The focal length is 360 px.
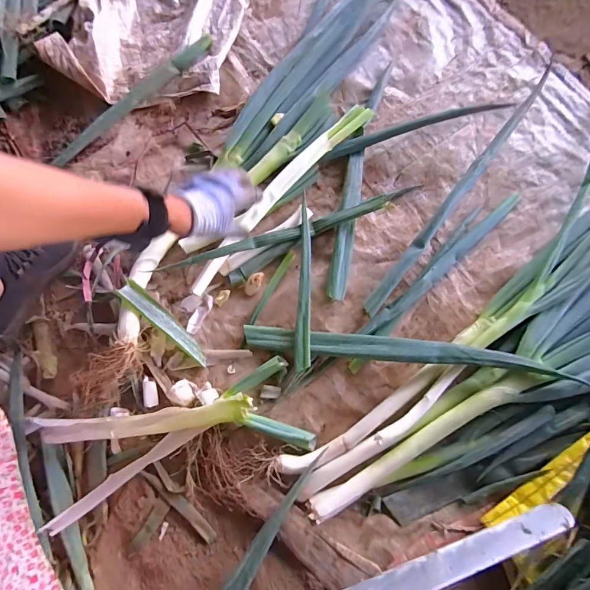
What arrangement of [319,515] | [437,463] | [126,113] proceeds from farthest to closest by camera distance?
[126,113] → [437,463] → [319,515]

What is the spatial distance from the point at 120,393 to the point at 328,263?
0.373 meters

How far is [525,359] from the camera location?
1.650 ft

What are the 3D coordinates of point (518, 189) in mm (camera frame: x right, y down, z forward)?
(400, -189, 643)

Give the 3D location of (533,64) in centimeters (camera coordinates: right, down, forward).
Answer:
(46.9, -45.2, 70.7)

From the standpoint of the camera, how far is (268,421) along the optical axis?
20.23 inches

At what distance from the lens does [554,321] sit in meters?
0.535

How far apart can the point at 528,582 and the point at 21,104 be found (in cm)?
111.8

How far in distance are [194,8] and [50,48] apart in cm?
28.0

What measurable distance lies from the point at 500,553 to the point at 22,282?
0.663 m

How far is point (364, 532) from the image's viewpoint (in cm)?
49.4

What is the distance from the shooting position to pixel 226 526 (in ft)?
1.644

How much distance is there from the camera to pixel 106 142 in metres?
0.664

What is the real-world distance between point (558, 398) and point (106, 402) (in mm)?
648

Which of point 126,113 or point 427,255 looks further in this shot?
point 126,113

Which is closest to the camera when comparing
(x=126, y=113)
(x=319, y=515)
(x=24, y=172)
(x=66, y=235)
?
(x=24, y=172)

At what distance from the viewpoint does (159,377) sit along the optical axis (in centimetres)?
54.8

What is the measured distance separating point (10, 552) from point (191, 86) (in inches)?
29.99

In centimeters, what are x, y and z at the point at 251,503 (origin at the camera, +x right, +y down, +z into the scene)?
(-6.0, 29.0, 49.8)

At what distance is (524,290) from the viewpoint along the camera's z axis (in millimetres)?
556

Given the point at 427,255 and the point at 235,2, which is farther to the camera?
the point at 235,2

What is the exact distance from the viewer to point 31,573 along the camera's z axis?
0.459 meters

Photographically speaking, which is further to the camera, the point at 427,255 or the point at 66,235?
the point at 427,255
